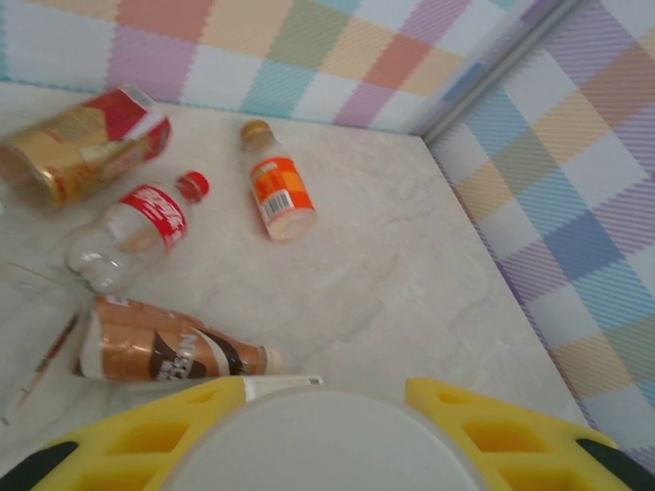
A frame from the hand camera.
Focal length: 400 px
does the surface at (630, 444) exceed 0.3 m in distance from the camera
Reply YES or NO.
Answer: YES
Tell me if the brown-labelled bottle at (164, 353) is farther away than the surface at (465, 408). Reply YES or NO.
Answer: YES
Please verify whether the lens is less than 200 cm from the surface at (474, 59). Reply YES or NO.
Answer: YES
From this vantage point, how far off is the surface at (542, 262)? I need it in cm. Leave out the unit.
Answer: 70
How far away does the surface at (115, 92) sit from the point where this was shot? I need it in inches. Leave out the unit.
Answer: 15
